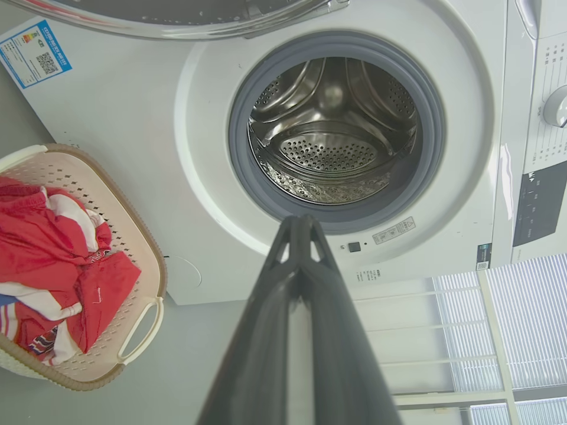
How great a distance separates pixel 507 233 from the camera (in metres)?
0.478

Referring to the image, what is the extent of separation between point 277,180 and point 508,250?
45.1 cm

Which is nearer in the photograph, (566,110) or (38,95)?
(566,110)

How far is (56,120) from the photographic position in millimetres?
502

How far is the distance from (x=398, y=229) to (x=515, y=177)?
206 mm

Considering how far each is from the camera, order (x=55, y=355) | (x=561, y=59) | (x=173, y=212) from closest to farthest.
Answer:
(x=561, y=59) → (x=55, y=355) → (x=173, y=212)

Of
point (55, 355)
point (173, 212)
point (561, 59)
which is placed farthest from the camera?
point (173, 212)

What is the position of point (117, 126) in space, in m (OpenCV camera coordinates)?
(-0.268, -0.141, 0.485)

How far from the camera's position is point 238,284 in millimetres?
658

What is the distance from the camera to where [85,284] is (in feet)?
1.586

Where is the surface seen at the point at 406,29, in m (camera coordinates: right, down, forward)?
(0.160, -0.241, 0.354)

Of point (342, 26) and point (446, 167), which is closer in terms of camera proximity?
point (342, 26)

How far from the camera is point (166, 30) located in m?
0.226

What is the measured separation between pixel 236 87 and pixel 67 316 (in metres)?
0.427

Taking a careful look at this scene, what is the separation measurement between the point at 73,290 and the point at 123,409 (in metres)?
0.292

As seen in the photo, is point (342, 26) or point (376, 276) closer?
point (342, 26)

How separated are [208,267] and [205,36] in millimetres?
494

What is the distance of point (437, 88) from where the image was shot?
15.07 inches

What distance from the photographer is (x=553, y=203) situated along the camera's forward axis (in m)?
0.446

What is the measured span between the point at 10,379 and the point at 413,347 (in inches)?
71.26

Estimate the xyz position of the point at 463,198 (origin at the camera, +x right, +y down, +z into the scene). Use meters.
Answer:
(0.302, -0.023, 0.457)

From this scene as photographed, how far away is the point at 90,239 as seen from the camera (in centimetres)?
48.0

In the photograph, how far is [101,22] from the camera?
21.8 centimetres
